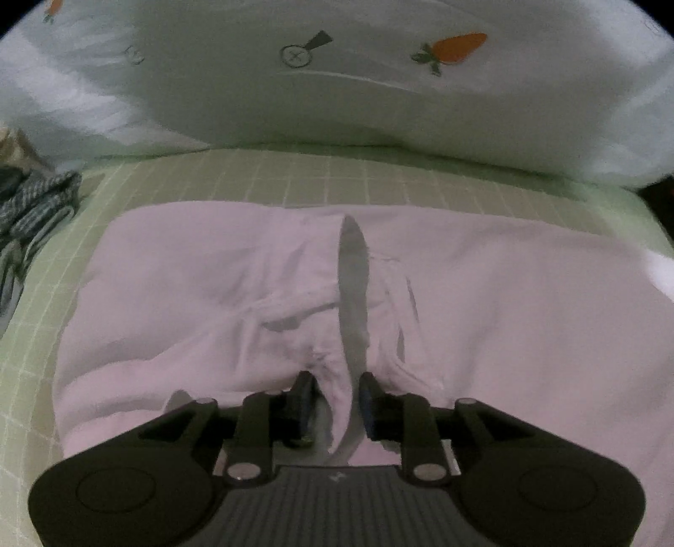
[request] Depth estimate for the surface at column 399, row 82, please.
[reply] I'd say 247 millimetres.
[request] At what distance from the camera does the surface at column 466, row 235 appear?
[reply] Its depth is about 271 millimetres.
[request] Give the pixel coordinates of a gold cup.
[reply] I can't find the gold cup in this picture.
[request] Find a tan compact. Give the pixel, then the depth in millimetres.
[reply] I can't find the tan compact in this picture.
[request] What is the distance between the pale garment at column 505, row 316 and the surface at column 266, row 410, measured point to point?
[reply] That's roughly 208 millimetres.
